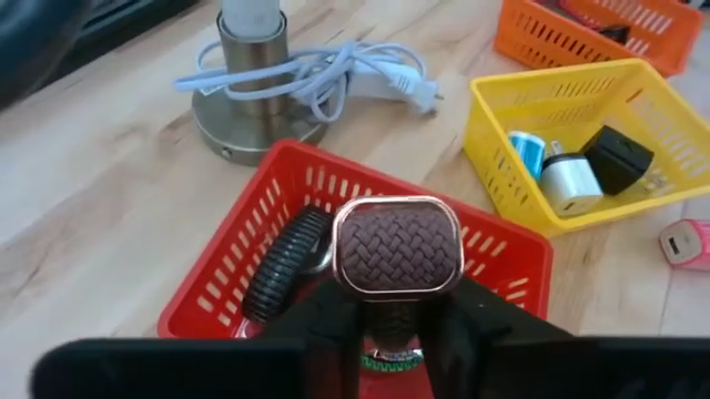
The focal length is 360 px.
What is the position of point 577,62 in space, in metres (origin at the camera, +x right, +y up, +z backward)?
(0.188, 0.120, -0.305)

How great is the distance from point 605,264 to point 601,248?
1.2 centimetres

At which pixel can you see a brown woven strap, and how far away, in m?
[396,246], 0.070 m

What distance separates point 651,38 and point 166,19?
45.4 centimetres

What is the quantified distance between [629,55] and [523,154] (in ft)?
0.417

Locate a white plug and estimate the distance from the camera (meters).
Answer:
(571, 182), 0.236 meters

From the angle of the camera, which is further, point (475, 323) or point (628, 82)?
point (628, 82)

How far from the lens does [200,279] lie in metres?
0.155

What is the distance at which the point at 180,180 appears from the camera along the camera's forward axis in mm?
240

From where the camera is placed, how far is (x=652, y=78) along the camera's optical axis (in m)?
0.261

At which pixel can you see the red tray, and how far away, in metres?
(222, 290), 0.173 metres

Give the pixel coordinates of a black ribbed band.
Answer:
(282, 266)

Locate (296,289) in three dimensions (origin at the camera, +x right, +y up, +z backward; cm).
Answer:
(-3.1, -4.4, -18.2)

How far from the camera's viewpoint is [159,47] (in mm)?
302

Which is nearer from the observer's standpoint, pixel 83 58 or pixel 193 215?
pixel 193 215

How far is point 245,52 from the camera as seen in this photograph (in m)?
0.206

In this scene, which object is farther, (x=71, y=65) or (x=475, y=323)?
(x=71, y=65)

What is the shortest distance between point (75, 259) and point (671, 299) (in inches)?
14.71

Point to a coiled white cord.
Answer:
[332, 77]

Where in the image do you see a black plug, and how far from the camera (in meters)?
(619, 155), 0.247 meters

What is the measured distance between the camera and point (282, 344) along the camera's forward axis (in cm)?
3.4

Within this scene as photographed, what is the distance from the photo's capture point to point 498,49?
13.57 inches

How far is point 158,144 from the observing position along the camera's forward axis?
0.252 m
